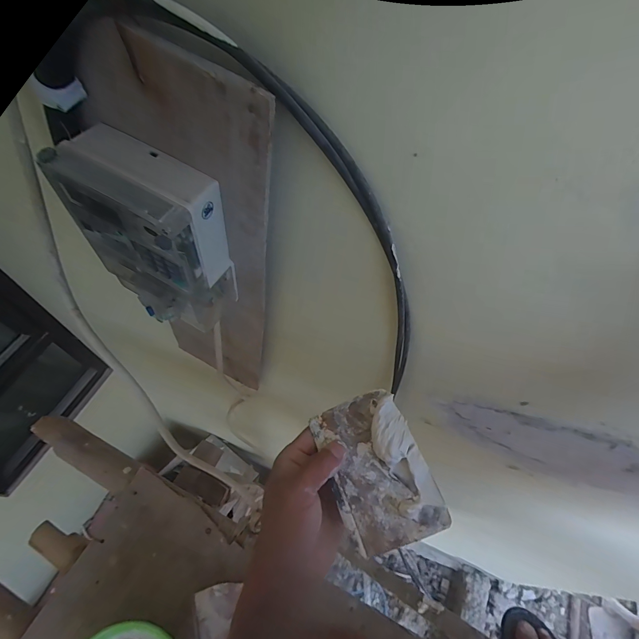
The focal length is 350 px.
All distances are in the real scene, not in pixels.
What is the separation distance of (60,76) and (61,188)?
0.269 feet

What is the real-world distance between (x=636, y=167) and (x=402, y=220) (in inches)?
6.52

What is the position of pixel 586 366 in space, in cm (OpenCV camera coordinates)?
(26.0, 4.6, 34.2)

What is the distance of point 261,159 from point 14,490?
1408 millimetres

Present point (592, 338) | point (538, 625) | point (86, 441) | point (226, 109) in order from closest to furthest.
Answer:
point (226, 109), point (592, 338), point (538, 625), point (86, 441)

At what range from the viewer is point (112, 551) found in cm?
54.2

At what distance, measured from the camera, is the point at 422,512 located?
27.5 centimetres

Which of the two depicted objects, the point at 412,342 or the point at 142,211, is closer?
the point at 142,211

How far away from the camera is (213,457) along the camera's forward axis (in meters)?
0.703

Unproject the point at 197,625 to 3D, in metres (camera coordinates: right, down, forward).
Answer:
(-0.166, 0.415, 0.476)

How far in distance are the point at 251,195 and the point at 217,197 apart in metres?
0.037

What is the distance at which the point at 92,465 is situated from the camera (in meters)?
0.595

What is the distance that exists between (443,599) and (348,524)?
1.884 metres

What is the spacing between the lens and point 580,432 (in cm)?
39.8

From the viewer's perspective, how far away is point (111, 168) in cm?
28.1

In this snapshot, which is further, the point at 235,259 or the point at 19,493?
the point at 19,493

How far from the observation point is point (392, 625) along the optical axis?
493 mm

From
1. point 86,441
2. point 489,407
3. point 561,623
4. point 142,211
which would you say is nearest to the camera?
point 142,211

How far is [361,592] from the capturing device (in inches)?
64.46

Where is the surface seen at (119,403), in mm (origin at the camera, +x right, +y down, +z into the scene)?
(-693, 289, 1217)

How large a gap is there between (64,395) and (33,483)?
279 mm

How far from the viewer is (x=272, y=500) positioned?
28.7 cm

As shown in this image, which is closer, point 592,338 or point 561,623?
point 592,338
